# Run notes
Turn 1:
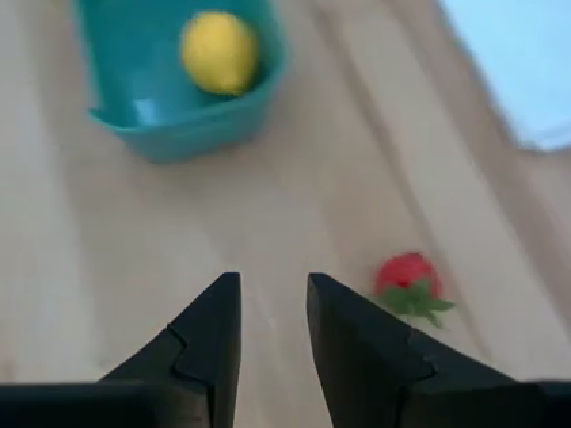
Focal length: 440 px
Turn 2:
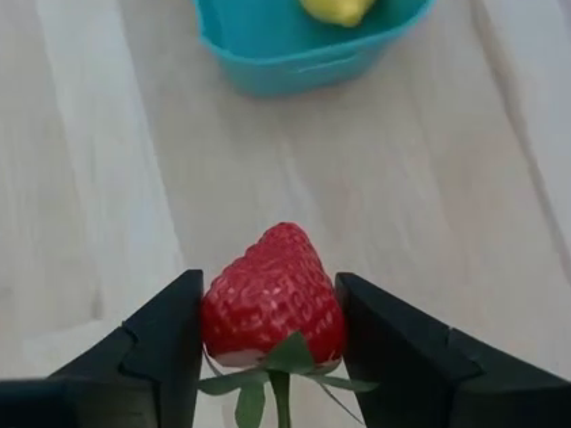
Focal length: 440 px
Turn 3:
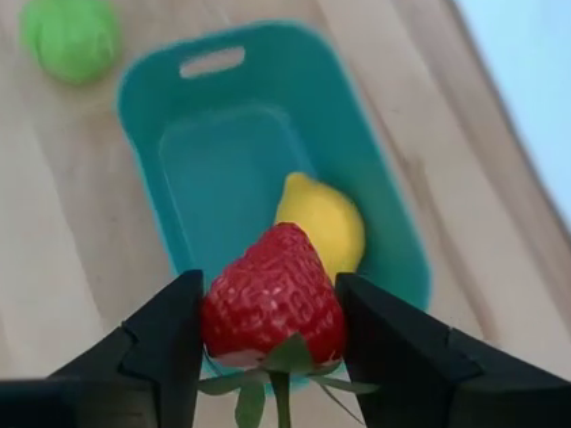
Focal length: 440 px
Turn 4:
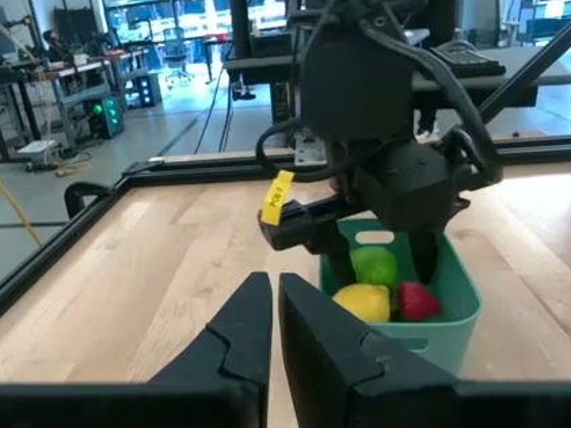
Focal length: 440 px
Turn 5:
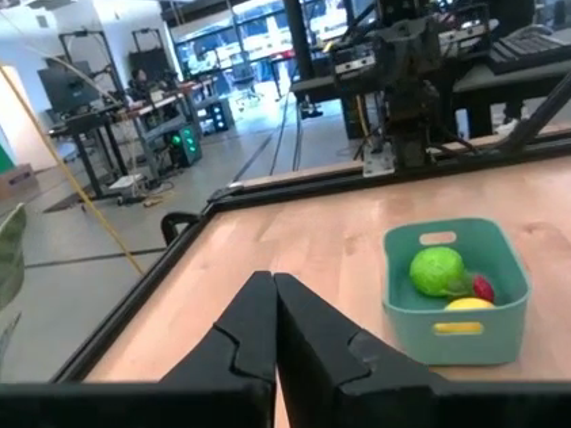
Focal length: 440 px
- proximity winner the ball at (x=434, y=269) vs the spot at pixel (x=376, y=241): The ball at (x=434, y=269)
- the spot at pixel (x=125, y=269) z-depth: 262.1 centimetres
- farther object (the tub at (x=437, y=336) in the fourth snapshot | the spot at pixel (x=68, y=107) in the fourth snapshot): The spot at pixel (x=68, y=107) in the fourth snapshot
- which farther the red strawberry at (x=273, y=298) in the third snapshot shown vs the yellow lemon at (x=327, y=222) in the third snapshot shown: The yellow lemon
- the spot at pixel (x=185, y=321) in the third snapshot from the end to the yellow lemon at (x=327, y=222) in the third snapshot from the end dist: 13.2 centimetres
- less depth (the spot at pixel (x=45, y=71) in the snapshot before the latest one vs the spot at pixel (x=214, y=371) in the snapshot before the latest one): The spot at pixel (x=214, y=371) in the snapshot before the latest one
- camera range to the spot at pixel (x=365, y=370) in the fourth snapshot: 6.3 centimetres
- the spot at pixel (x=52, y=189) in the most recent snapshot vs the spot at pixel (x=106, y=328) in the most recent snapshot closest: The spot at pixel (x=106, y=328) in the most recent snapshot
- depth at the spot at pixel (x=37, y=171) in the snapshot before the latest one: 354.4 centimetres
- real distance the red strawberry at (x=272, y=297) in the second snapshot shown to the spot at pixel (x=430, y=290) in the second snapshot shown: 16.3 centimetres
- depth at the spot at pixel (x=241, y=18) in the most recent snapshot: 488.7 centimetres
